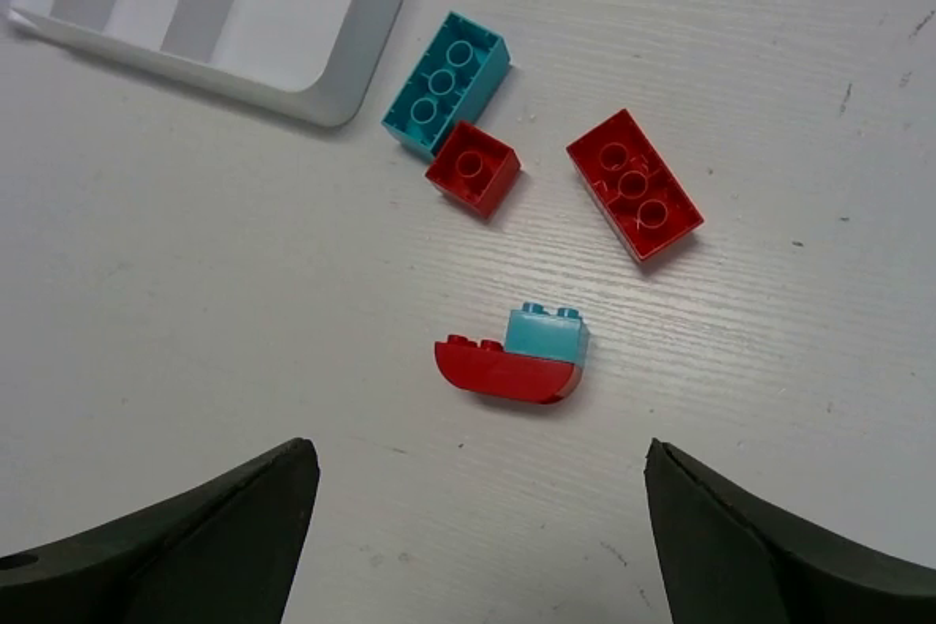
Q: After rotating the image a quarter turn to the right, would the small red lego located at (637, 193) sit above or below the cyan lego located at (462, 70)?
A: Below.
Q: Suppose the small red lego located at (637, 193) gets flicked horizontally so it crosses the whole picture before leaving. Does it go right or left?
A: Left.
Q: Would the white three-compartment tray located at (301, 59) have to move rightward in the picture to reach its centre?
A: Yes.
